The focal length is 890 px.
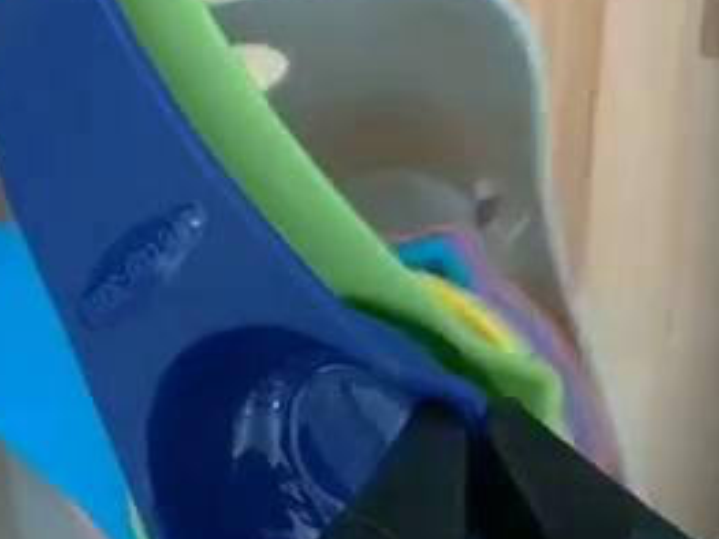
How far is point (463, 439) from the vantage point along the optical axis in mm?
92

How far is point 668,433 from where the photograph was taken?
0.729ft

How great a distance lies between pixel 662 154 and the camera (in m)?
0.237

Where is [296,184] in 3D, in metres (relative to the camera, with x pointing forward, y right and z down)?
(0.134, -0.009, -0.013)

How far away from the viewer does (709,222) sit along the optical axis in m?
0.233

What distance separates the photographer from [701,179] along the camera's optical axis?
0.236 meters

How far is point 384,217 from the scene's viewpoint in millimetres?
230

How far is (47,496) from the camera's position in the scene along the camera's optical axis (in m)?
0.224

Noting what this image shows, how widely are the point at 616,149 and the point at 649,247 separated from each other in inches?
1.11

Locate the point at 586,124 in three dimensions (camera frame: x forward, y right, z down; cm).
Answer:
(24.0, 6.2, -3.9)

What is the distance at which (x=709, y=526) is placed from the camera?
0.217 metres
